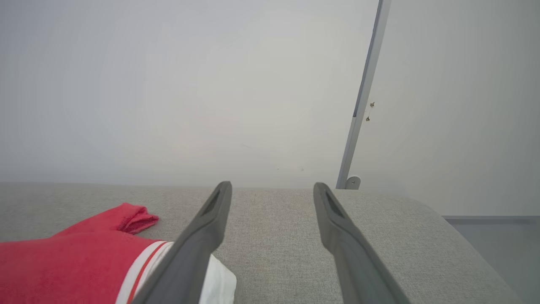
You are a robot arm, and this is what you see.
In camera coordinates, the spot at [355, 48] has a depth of 0.42 meters.
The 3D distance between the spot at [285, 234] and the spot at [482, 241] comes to 0.94 meters.
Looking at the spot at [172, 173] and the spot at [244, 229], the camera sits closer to the spot at [244, 229].
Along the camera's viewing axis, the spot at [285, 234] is 0.29 meters out.
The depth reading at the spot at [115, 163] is 0.51 meters.
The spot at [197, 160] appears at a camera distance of 0.52 meters.
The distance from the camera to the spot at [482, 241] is 0.75 meters.
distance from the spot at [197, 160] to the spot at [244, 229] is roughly 0.28 meters
